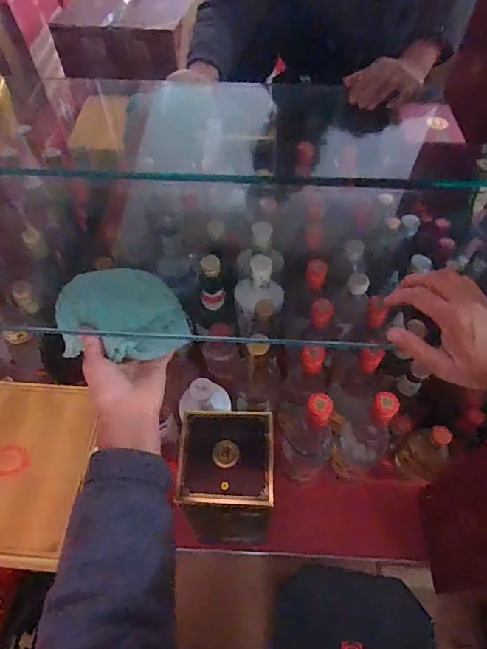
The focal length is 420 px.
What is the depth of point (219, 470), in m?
0.525
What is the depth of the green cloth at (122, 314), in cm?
45.1
